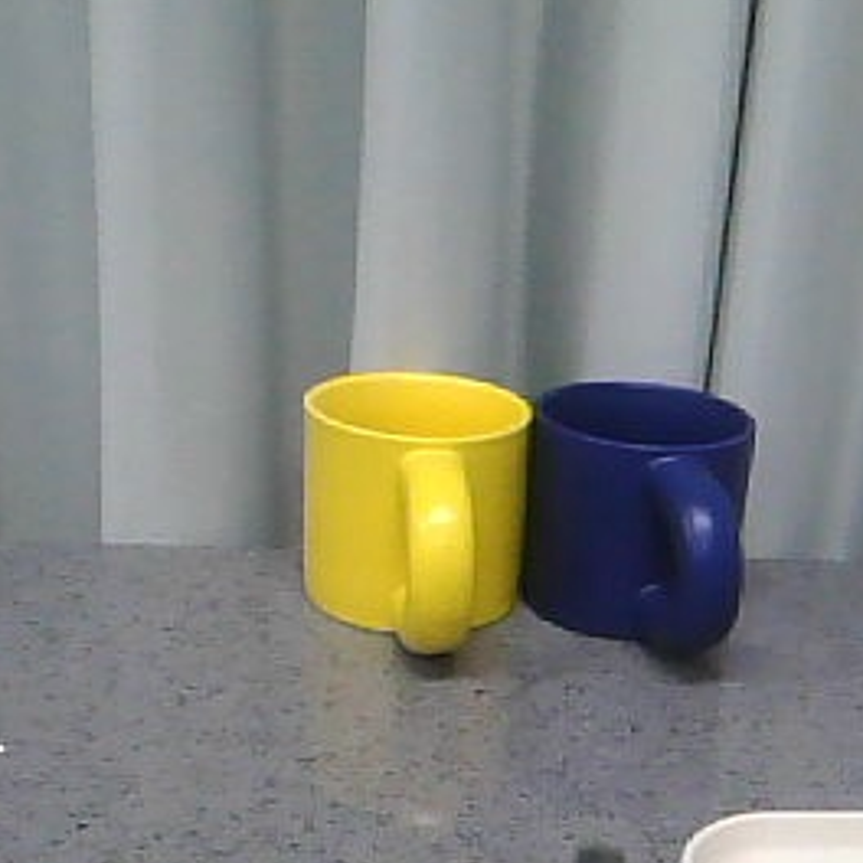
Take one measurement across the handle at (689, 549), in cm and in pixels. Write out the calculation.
Physical span ≈ 7.1 cm
Endpoints: (689, 459), (689, 652)
Span in pixels = 652 - 459 = 193 px
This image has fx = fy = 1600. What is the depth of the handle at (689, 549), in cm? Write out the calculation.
Distance = focal length * physical span / span in pixels = 1600 * 7.1 / 193 = 58.9 cm
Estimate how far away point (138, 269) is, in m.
0.64
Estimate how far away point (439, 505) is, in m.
0.57
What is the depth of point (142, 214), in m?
0.63
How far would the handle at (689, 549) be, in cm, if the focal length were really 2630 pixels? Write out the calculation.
Distance = focal length * physical span / span in pixels = 2630 * 7.1 / 193 = 96.8 cm
